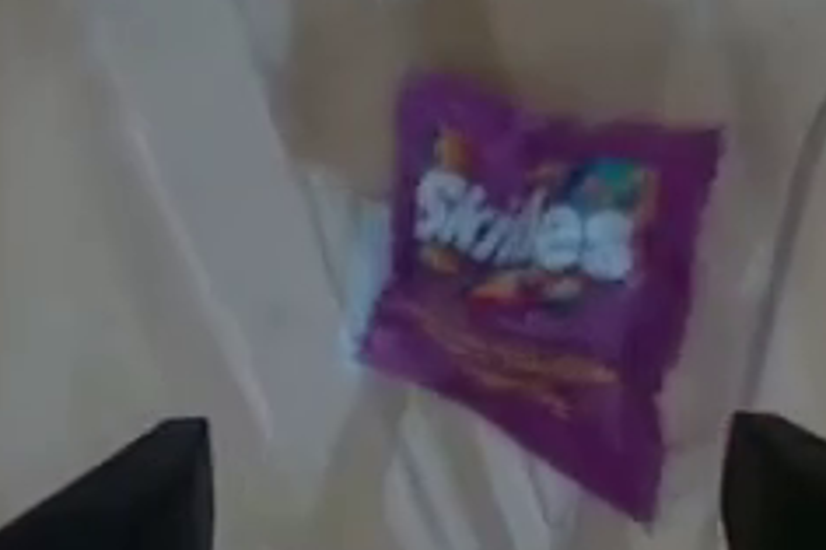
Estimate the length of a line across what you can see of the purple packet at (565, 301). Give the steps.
Real size: about 6.2 cm
Opposite edges: (386, 269), (682, 322)
Size in the image = sqrt((682 - 386)^2 + (322 - 269)^2) = 301 px
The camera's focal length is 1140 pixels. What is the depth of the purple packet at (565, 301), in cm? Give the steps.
Distance = focal length * real size / size in the image = 1140 * 6.2 / 301 = 23.5 cm
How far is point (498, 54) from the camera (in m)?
0.230
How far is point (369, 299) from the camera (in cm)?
24.9
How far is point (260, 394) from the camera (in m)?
0.261
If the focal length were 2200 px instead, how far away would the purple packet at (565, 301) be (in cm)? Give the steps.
Distance = focal length * real size / size in the image = 2200 * 6.2 / 301 = 45.3 cm
